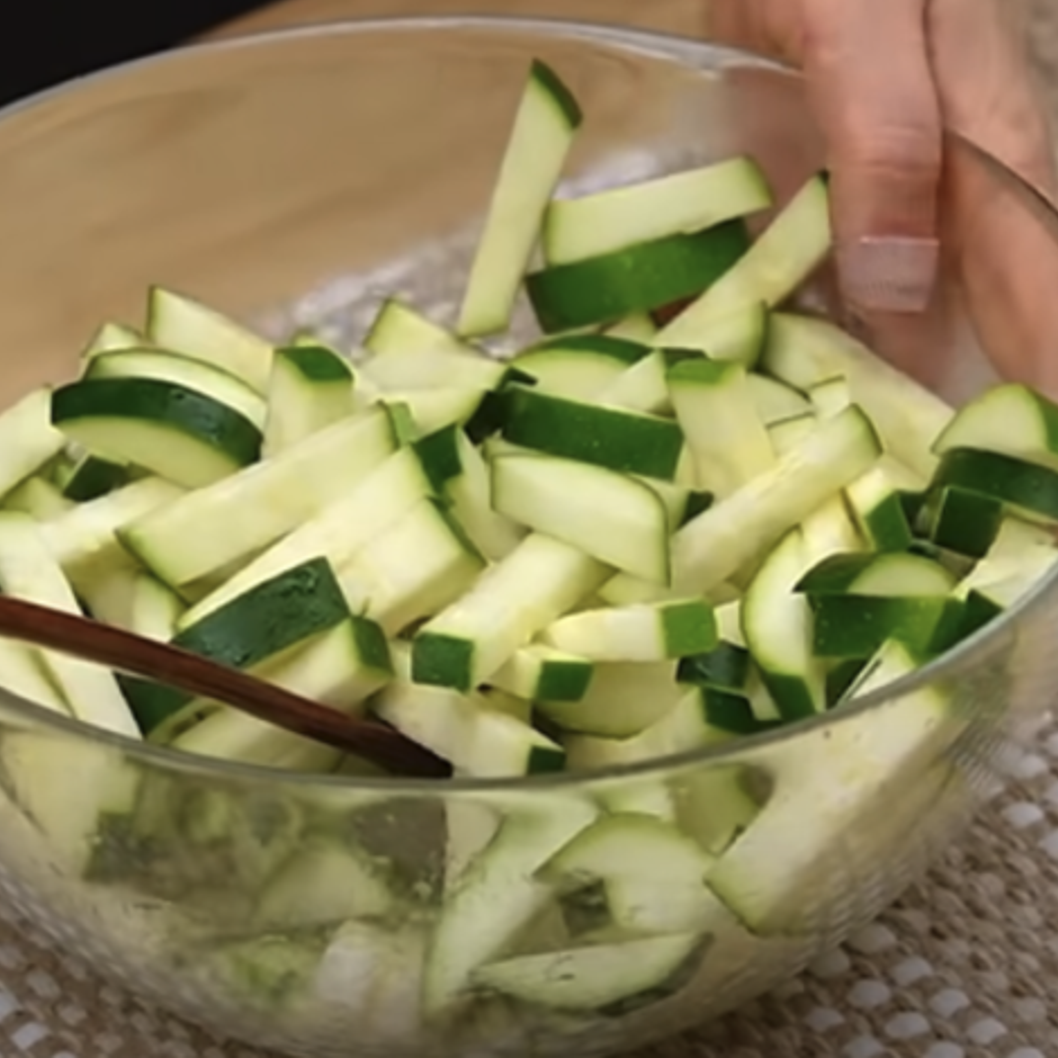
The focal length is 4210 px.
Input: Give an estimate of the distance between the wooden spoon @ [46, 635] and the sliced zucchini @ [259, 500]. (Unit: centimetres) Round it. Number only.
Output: 8
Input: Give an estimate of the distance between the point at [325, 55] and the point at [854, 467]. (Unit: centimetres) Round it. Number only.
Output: 18
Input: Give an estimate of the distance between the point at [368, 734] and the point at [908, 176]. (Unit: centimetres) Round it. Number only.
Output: 18
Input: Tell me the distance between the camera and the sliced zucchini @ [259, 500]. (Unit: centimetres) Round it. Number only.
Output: 77
